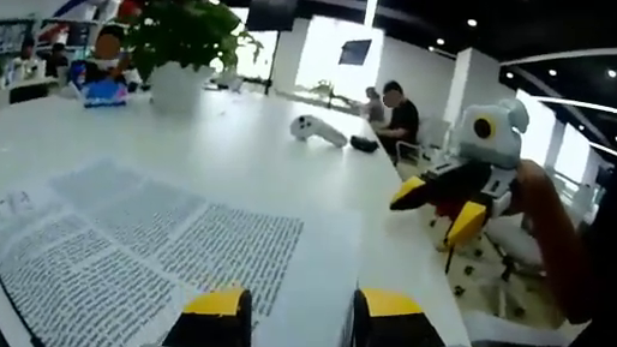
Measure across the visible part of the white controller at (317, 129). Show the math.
Real size ≈ 12.2 cm
Opposite edges: (290, 125), (344, 134)
Size in pixels = √((344 − 290)² + (134 − 125)²) = 55 px
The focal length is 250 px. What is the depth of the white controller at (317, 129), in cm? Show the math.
Depth = focal length × real size / size in pixels = 250 × 12.2 / 55 = 55.5 cm
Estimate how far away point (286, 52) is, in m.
4.756
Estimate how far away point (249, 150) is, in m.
0.404
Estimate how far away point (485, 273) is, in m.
1.485
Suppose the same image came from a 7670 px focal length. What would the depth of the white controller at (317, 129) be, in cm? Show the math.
Depth = focal length × real size / size in pixels = 7670 × 12.2 / 55 = 1701.3 cm
